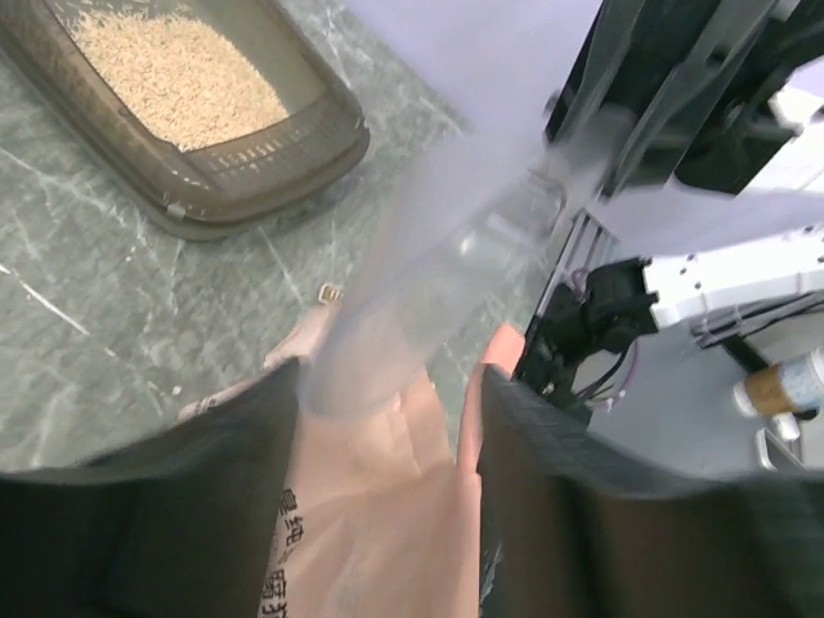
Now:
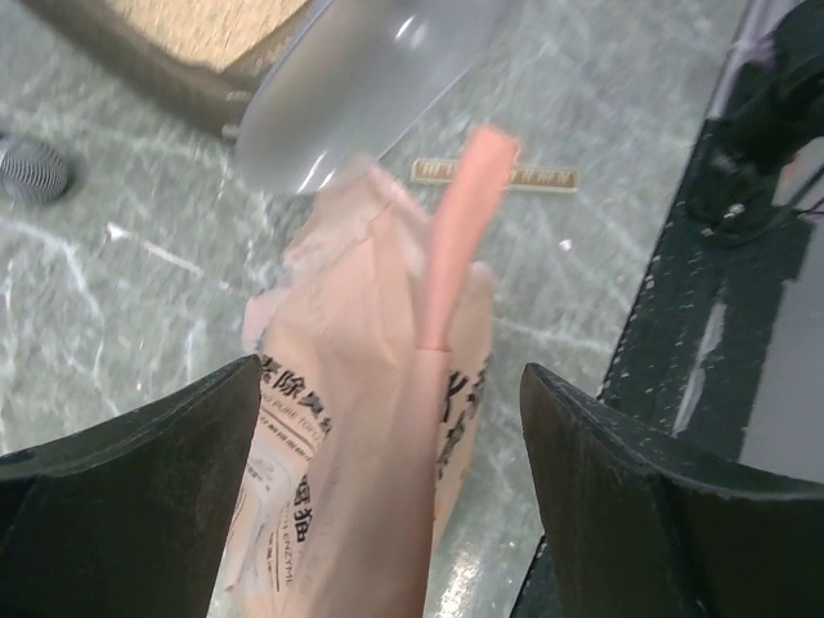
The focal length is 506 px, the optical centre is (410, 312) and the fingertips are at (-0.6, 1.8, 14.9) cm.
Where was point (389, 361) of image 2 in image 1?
[416, 476]
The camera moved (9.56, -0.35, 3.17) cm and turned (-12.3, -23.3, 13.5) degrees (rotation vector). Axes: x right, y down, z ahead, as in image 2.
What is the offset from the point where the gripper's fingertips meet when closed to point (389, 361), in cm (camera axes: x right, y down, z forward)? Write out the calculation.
Match in image 1: (416, 476)
Lens distortion: small
Corrected for the turn = (416, 476) rotated by (12.3, 23.3, -13.5) degrees = (658, 341)
Parallax in x = 658 - 389 = 269 px
Pixels from centre = 658 - 410 = 248 px
Depth = (focal length * move right - pixels from centre * move ahead) / parallax = (506 * 9.56 - 248 * 3.17) / 269 = (4837.36 - 786.16) / 269 = 4051.2 / 269 = 15.1 cm
Right of the camera = (x - centre x) * depth / focal length = (389 - 410) * 15.1 / 506 = -0.6 cm
Down from the camera = (y - centre y) * depth / focal length = (361 - 312) * 15.1 / 506 = 1.5 cm
Offset = (right, down, depth) - fingertips = (-0.6, 1.5, 15.1) - (-0.6, 1.8, 14.9) = (0.0, -0.3, 0.2) cm
Between the fingers? yes
